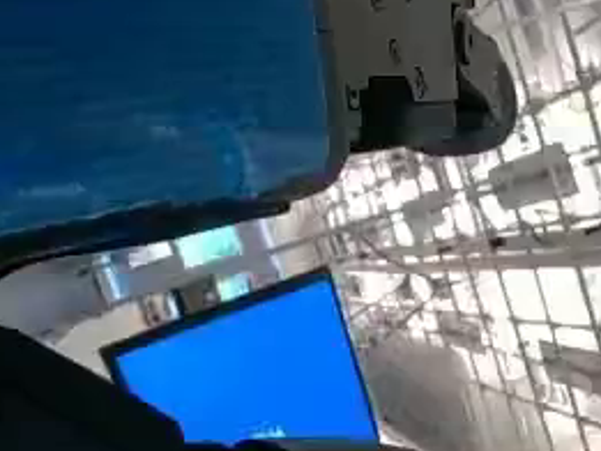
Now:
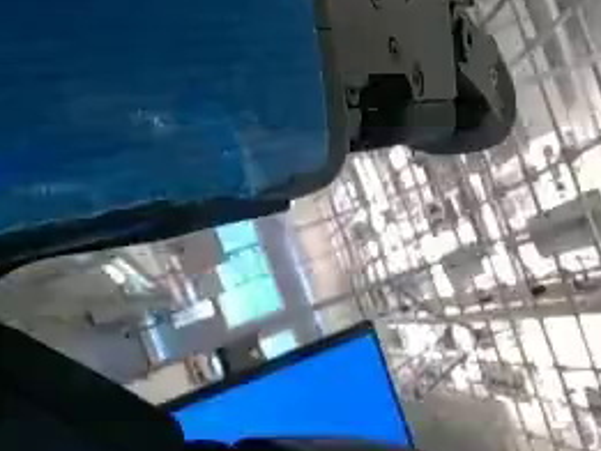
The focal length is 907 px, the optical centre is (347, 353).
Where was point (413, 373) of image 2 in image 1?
[369, 321]
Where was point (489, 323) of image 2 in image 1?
[447, 273]
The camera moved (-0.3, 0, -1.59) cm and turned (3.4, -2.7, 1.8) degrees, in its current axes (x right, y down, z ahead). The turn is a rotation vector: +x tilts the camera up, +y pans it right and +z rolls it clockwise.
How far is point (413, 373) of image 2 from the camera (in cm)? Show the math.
In image 1: (369, 321)
Lens distortion: small
With the camera's turn undone = (369, 321) rotated by (-3.4, 2.7, -1.8) degrees = (412, 373)
Disparity in x = 412 - 413 = -1 px, too small to triangulate
Depth ≈ 629.1 cm
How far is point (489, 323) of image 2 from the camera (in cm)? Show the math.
In image 1: (447, 273)
Lens distortion: small
With the camera's turn undone = (447, 273) rotated by (-3.4, 2.7, -1.8) degrees = (488, 323)
Disparity in x = 488 - 489 = -1 px, too small to triangulate
Depth ≈ 627.2 cm
